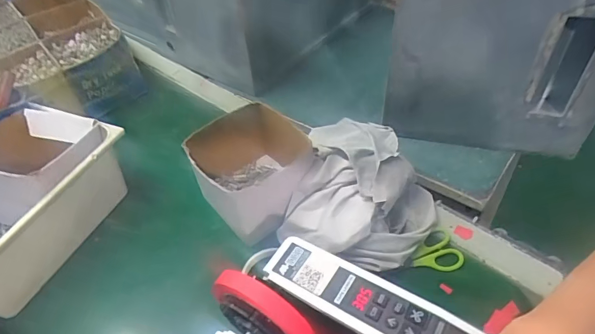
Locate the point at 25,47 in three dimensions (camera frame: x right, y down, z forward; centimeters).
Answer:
(-51.8, -22.8, 77.7)

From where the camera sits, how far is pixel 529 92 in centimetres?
58.6

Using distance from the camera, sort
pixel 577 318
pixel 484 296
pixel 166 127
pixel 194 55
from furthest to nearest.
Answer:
pixel 194 55, pixel 166 127, pixel 484 296, pixel 577 318

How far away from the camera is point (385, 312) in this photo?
1.125 ft

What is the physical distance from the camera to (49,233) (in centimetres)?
56.6

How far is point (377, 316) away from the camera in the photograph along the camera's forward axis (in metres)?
0.342

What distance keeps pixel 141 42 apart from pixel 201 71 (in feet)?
0.793

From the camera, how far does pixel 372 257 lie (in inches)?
20.24

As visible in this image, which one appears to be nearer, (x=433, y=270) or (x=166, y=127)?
(x=433, y=270)

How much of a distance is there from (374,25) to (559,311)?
2.805ft

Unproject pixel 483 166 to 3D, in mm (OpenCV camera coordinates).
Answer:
(297, -1, 650)

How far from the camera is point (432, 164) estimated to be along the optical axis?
0.655 metres

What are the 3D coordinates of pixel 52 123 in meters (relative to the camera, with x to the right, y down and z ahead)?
(-0.368, -0.065, 0.613)

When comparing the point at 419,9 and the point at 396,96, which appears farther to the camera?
the point at 396,96

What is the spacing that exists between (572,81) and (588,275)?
44.3 cm

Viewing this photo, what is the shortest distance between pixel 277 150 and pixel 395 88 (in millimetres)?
218

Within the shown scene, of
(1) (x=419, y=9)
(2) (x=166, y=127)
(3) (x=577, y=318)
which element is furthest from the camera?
(2) (x=166, y=127)

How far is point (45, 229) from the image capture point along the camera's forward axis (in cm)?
56.3

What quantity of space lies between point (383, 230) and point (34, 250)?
1.537 ft

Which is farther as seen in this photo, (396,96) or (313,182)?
(396,96)

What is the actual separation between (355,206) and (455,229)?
153 millimetres

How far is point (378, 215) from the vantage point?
0.521m

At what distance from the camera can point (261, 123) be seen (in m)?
0.597
